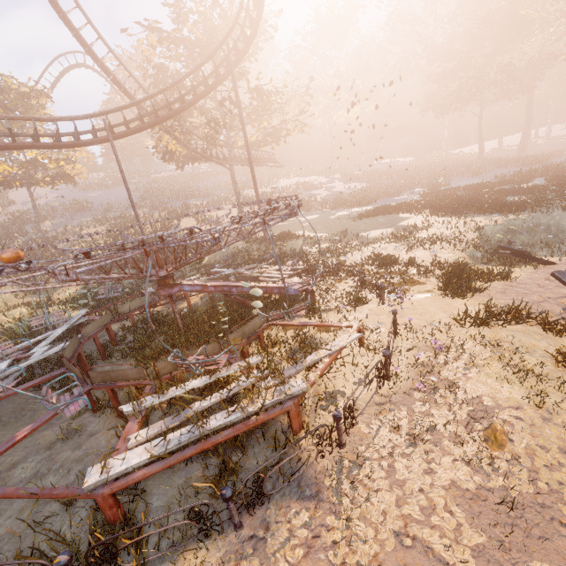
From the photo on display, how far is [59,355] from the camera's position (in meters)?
11.0

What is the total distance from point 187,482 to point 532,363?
23.9 ft

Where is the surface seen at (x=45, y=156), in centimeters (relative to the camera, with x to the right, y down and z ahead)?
(-2356, -1259, 2808)

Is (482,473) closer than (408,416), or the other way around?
(482,473)

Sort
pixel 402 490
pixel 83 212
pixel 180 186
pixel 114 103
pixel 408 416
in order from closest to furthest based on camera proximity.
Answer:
pixel 402 490
pixel 408 416
pixel 83 212
pixel 180 186
pixel 114 103

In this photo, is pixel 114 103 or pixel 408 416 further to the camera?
pixel 114 103

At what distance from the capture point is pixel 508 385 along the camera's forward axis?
552 cm

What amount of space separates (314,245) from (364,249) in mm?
3732

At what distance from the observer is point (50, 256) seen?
27266 mm

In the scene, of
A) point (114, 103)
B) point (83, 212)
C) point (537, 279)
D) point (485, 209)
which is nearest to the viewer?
point (537, 279)

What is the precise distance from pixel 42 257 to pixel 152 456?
31.3 meters

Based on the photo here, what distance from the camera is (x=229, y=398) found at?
21.4 ft

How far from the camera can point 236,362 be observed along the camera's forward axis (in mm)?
6660

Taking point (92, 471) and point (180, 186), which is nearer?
point (92, 471)

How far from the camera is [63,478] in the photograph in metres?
5.56

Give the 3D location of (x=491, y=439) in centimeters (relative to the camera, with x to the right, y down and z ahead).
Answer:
(263, 197, 357)

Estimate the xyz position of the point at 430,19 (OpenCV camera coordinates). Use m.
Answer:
(32.99, -58.95, 63.41)

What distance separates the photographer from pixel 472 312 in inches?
324

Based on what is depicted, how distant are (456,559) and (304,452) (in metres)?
2.36

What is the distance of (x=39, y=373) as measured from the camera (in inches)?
399

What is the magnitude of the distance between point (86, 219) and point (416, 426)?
4366cm

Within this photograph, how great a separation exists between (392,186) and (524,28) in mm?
28195

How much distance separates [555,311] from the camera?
8.07 meters
